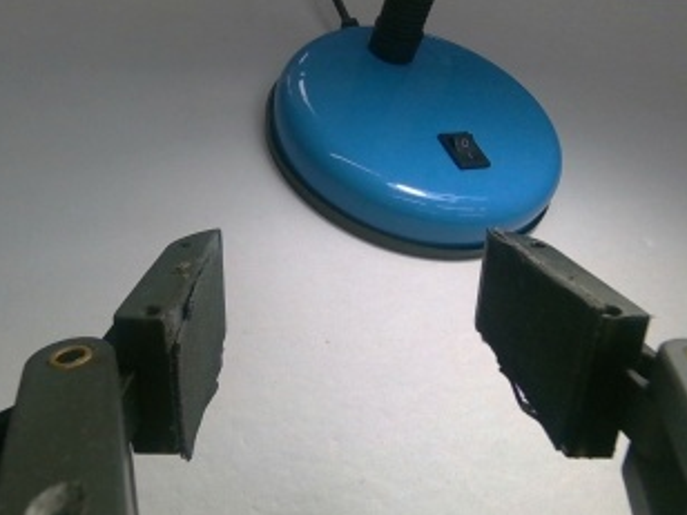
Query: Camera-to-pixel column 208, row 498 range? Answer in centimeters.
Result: 13.2
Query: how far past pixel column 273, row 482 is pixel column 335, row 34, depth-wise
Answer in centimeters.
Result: 10.5
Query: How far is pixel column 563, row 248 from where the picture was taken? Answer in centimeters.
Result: 22.8
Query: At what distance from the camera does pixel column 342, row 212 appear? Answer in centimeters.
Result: 20.0
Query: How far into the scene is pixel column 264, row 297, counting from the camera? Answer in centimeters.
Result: 17.4
